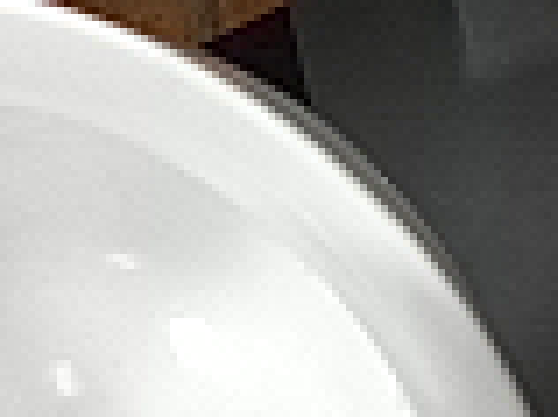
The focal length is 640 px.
The range from the camera to the white bowl @ (52,286) is 16.9 cm.
The range from the camera to the spot at (187,236) is 15.8 cm.
The range from the camera to the spot at (462,222) is 44.0 cm.
The range from the camera to the spot at (540,349) is 39.6 cm.
